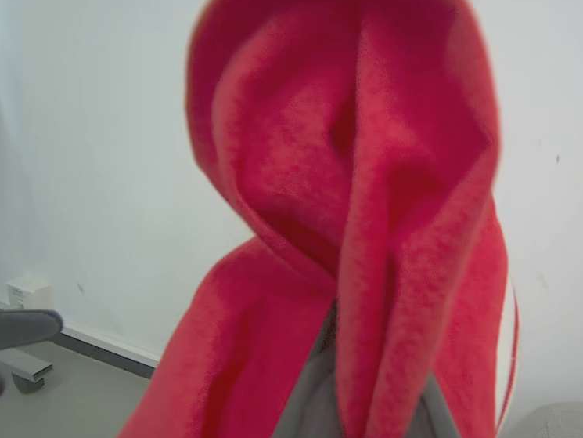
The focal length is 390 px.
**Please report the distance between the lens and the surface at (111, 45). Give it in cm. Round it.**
76

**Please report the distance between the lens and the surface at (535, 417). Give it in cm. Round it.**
38

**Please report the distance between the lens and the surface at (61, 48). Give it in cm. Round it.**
81

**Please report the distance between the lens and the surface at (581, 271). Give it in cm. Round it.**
45

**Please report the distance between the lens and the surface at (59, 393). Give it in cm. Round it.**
88

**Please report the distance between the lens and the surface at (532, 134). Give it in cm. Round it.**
46

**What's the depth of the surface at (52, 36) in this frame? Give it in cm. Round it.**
82

